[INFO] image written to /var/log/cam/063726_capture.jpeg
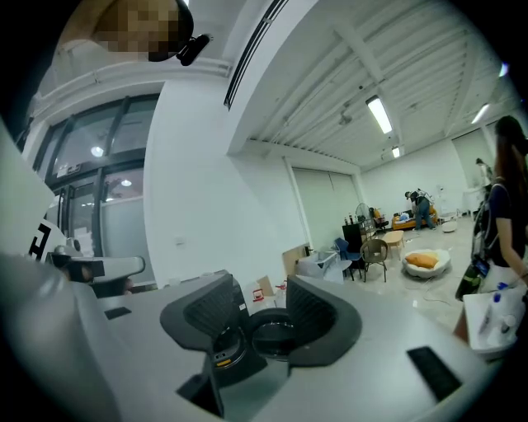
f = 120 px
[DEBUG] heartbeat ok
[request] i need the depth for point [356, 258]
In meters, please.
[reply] 1.95 m
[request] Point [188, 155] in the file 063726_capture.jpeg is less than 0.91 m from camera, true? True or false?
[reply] false
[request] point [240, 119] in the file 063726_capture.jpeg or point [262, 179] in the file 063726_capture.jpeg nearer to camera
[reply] point [240, 119] in the file 063726_capture.jpeg
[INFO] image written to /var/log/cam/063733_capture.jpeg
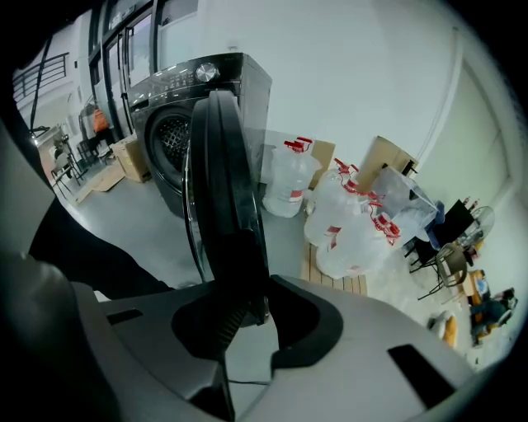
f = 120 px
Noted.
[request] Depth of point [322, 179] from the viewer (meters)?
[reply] 0.82 m
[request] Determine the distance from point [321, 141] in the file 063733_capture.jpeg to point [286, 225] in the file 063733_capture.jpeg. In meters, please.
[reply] 0.77 m
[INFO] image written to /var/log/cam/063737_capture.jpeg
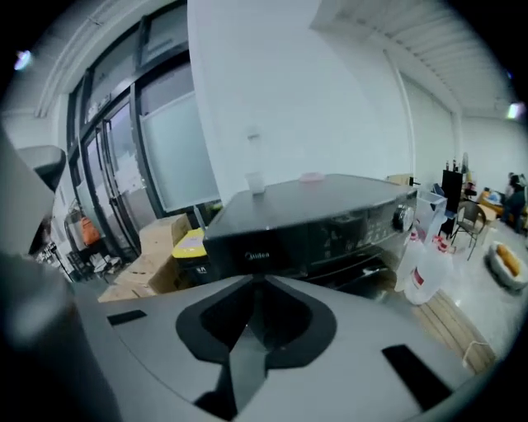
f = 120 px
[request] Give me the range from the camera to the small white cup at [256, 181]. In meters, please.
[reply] 0.47 m
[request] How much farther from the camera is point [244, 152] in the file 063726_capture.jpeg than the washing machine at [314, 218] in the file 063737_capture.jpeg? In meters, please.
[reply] 1.65 m
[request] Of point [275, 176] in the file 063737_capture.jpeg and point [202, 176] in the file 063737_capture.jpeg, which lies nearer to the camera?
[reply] point [275, 176] in the file 063737_capture.jpeg
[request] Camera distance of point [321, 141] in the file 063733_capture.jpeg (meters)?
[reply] 0.91 m
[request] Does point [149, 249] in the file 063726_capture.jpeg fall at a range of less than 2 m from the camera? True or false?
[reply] true
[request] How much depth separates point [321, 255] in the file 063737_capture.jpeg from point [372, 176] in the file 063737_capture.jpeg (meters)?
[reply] 0.73 m
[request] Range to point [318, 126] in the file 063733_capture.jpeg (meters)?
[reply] 0.84 m
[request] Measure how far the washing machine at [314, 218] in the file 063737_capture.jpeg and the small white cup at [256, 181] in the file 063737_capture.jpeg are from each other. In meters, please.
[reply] 0.32 m
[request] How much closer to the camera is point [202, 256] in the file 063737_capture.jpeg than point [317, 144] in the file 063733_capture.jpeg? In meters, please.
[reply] 0.15 m
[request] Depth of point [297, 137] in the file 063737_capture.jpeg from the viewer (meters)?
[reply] 0.84 m
